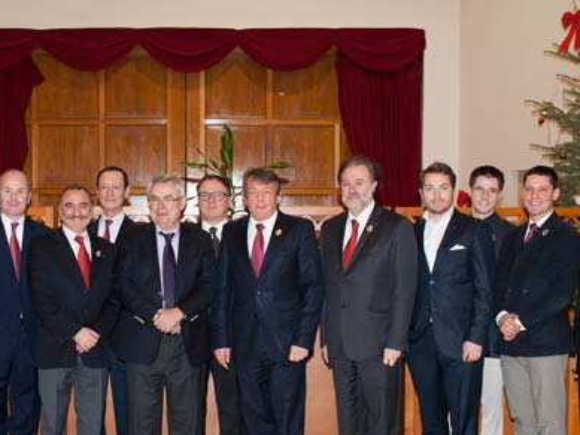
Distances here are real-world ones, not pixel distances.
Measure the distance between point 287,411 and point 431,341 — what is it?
768 mm

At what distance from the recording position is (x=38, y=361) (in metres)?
4.48

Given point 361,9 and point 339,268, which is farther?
point 361,9

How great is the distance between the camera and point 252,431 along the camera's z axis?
456 centimetres

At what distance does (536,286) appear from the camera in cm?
460

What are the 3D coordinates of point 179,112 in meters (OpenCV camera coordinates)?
(-1.19, -1.13, 10.79)

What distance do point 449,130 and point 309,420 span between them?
6243 mm

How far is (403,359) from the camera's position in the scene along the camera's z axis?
4.81 metres

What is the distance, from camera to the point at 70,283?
448cm

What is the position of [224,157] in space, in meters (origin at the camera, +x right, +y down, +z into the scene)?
(-0.43, -0.40, 6.57)

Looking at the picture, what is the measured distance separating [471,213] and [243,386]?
5.23 feet

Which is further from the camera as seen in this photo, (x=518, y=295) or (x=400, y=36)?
(x=400, y=36)

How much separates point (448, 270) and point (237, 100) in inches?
258

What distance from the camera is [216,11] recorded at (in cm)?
1067

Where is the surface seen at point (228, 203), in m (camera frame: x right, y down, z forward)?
(-0.30, -0.07, 4.90)

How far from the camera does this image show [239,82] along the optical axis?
10.9 m

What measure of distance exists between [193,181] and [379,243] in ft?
15.7

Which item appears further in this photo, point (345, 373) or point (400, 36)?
point (400, 36)

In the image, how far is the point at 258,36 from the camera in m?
10.6

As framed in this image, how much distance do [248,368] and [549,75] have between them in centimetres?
548

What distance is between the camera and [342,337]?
453 centimetres
